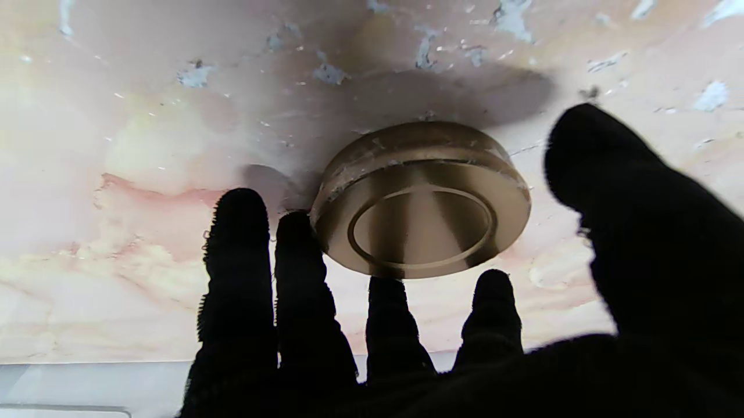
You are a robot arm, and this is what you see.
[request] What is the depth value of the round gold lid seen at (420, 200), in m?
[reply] 0.107m or so.
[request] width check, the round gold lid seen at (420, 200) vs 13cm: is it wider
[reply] no
